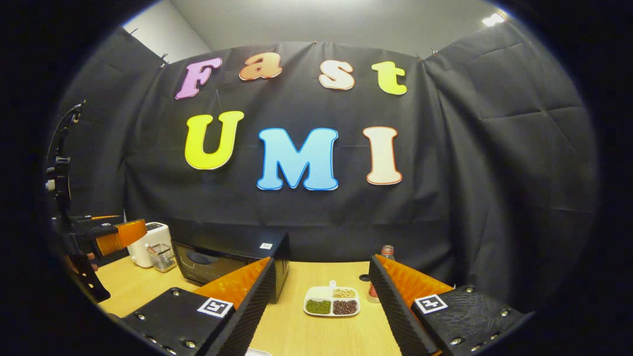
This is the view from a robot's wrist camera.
Query: How far away does the small white divided plate at pixel 332,303 sit from the point where this was shot?
Result: 39.0 centimeters.
Query: Say which is nearer to the lens: the surface at 177,234 or the surface at 220,102.
Result: The surface at 177,234.
Query: I want to know how far the surface at 433,119 is from the small white divided plate at pixel 332,303.
Result: 100.5 centimeters.
Query: What distance separates the surface at 305,306 from the camera?
Result: 38.2 centimeters.
Query: Where along the depth axis is the surface at 243,158, counting from the camera?
Result: 74.9 centimeters.
